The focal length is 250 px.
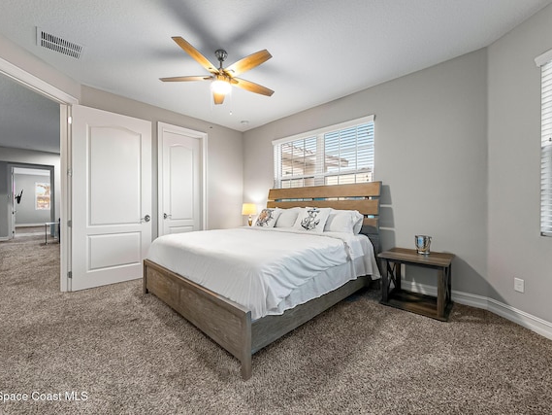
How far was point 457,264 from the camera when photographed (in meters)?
2.71

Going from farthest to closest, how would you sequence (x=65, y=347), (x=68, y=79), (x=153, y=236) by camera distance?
(x=153, y=236), (x=68, y=79), (x=65, y=347)

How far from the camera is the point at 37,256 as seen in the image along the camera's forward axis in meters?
4.76

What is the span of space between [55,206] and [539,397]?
1020cm

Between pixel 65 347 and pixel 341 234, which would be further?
pixel 341 234

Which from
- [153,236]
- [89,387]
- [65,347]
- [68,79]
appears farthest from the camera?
[153,236]

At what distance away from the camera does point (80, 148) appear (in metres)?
2.96

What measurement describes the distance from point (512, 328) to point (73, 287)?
14.9 ft

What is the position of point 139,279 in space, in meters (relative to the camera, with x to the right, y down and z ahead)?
(-1.96, 1.02, 3.43)

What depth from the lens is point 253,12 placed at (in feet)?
6.58

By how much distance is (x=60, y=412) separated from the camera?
48.5 inches

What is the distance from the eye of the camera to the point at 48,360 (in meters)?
1.63

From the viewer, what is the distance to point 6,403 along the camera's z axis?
1269 millimetres

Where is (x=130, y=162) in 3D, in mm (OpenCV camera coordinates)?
(-2078, -637, 3416)

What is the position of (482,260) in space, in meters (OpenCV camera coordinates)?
(2.08, 0.54, 2.57)

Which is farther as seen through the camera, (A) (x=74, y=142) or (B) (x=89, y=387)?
(A) (x=74, y=142)

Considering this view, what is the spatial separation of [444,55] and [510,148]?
1.18 m

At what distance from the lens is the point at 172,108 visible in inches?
155

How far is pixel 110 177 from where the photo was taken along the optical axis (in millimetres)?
3222

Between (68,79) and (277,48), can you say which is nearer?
(277,48)

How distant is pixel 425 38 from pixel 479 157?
1295mm

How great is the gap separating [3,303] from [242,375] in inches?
113

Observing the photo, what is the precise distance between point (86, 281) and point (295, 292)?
278 cm
